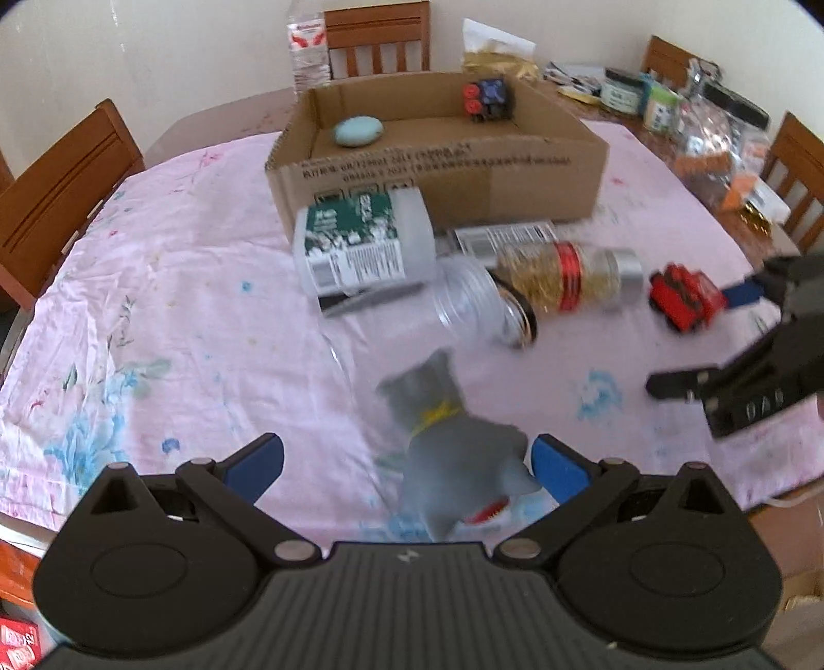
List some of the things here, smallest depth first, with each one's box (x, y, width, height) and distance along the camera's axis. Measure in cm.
1. clear plastic jar: [499, 242, 145, 72]; 20.5 cm
2. cardboard box: [266, 73, 342, 168]; 24.0 cm
3. light blue oval object: [334, 116, 50, 31]; 35.3 cm
4. clear plastic bottle: [287, 0, 44, 94]; 43.6 cm
5. glass jar: [600, 69, 45, 47]; 44.9 cm
6. wooden chair: [325, 0, 105, 77]; 93.1 cm

